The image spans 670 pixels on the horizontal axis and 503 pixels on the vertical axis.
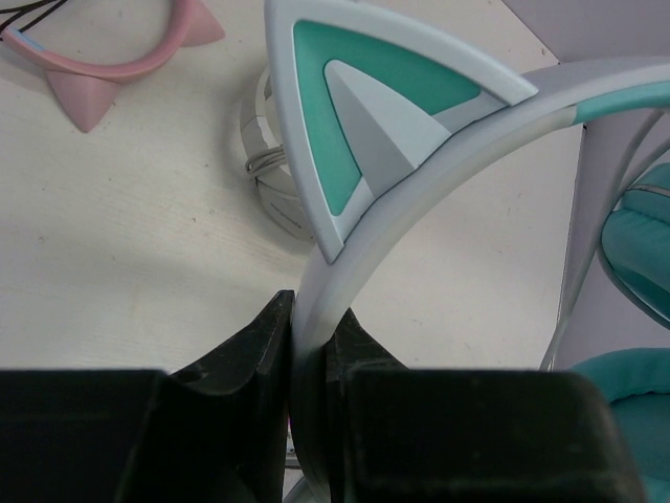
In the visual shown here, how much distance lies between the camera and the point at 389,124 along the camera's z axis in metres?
0.081

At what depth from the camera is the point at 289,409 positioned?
10.7 centimetres

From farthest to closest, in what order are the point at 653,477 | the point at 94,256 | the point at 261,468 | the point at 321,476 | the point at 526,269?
the point at 526,269, the point at 94,256, the point at 653,477, the point at 321,476, the point at 261,468

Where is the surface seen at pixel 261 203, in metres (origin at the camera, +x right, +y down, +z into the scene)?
(-0.070, -0.055, 0.436)

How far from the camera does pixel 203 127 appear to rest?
0.404m

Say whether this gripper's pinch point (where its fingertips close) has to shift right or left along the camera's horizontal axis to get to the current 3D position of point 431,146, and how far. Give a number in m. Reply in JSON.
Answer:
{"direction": "right", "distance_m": 0.026}

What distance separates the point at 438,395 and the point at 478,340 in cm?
64.1

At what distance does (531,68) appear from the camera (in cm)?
70.9

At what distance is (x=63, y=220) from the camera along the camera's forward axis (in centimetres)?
34.0

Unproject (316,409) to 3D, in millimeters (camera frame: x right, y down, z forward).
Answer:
(-3, 38, 102)

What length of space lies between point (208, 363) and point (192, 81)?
0.385 meters

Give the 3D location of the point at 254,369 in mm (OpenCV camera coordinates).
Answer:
(-14, 22, 79)

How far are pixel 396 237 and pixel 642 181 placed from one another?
0.086 m

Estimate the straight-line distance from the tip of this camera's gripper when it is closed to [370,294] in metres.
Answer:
0.368

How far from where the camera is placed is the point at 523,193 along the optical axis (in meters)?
0.692

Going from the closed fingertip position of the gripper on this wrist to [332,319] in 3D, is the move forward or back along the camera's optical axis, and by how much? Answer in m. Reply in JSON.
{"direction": "back", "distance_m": 0.055}

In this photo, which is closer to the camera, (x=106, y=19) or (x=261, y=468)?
(x=261, y=468)

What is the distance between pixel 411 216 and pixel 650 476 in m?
0.125

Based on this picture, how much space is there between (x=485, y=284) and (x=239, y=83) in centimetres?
45.3

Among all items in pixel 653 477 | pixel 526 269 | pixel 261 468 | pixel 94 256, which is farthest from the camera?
pixel 526 269

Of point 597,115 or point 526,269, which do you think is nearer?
point 597,115

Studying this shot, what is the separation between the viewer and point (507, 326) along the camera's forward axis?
2.168 ft

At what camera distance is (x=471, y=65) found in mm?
77

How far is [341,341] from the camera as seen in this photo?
0.097m

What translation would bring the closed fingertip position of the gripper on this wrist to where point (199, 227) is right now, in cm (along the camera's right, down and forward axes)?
(-11.9, -4.4, 25.1)

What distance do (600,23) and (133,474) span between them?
88.7cm

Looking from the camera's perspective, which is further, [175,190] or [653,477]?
[175,190]
